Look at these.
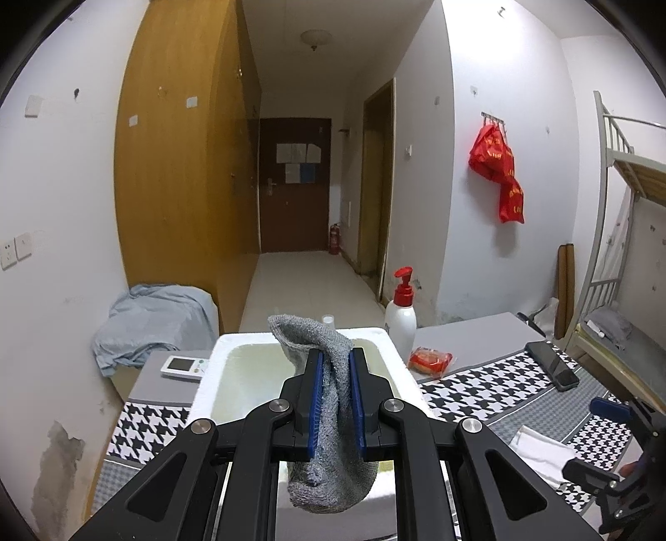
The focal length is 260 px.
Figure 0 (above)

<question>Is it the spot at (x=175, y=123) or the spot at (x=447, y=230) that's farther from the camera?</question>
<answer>The spot at (x=447, y=230)</answer>
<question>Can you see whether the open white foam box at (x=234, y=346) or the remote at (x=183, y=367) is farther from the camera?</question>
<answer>The remote</answer>
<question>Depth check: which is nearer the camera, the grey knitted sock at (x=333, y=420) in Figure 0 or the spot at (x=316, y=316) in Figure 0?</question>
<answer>The grey knitted sock at (x=333, y=420) in Figure 0</answer>
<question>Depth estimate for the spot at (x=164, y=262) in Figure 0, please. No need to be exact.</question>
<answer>117cm</answer>
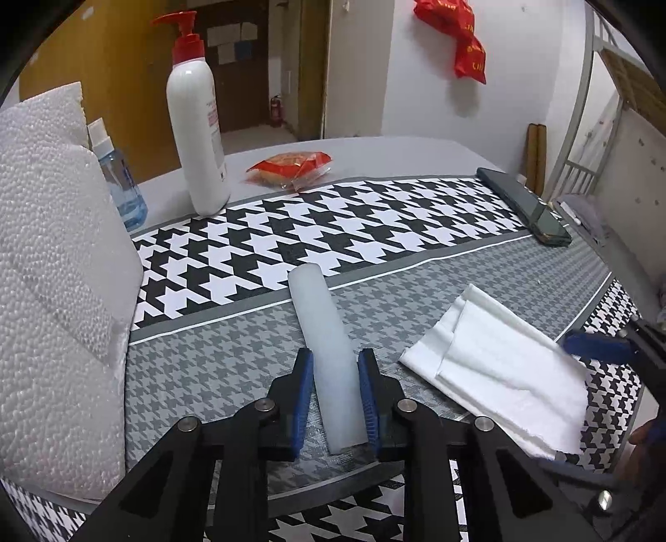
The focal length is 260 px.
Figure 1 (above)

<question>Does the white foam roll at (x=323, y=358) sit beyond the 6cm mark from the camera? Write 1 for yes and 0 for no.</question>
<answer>1</answer>
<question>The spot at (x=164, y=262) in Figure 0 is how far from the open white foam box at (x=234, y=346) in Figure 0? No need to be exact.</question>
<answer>127cm</answer>
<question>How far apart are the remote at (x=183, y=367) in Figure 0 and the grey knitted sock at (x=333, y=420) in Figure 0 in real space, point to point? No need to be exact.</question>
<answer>41cm</answer>
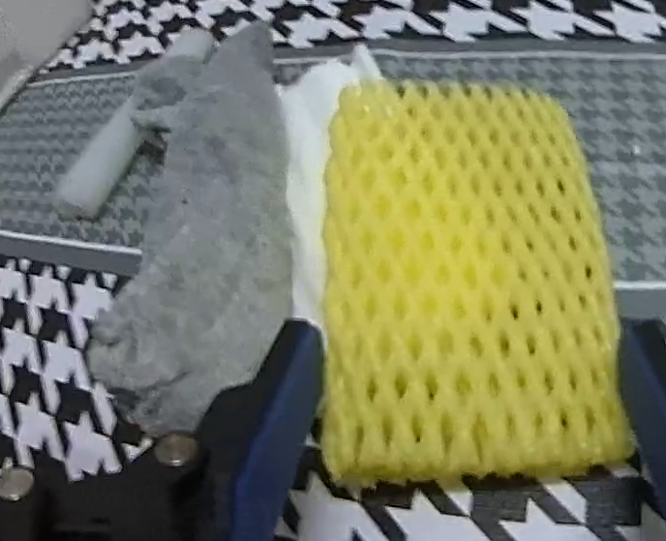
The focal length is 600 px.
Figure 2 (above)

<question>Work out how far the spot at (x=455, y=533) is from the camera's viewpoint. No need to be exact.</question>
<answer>12cm</answer>
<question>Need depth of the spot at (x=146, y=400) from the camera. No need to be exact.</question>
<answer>13cm</answer>
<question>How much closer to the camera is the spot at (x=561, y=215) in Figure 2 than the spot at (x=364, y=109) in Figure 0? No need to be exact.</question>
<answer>213cm</answer>
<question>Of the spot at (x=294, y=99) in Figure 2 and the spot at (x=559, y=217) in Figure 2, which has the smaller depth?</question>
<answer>The spot at (x=559, y=217) in Figure 2</answer>
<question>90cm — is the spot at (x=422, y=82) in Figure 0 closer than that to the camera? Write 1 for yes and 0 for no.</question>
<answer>0</answer>
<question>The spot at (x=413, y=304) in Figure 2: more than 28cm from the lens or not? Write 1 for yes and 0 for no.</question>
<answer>0</answer>
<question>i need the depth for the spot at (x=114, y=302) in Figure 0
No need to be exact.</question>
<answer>101cm</answer>
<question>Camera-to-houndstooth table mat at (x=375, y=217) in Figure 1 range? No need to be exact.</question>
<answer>22cm</answer>
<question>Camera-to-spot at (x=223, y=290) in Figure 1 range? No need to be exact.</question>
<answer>16cm</answer>
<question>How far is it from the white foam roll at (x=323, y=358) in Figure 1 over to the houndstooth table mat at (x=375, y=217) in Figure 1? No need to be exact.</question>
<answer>14cm</answer>
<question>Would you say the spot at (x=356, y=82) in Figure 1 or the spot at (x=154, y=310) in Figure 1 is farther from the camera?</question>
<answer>The spot at (x=356, y=82) in Figure 1</answer>
